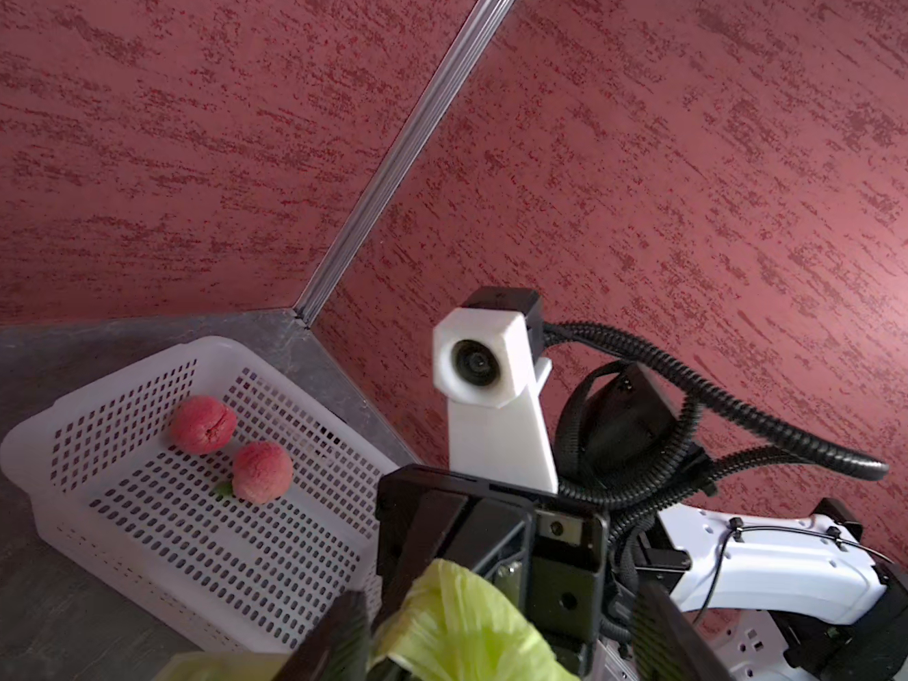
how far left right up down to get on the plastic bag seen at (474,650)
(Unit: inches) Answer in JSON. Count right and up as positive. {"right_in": -0.3, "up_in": -1.7}
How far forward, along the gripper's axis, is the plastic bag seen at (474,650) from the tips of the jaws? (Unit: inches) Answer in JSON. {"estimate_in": 0.7}
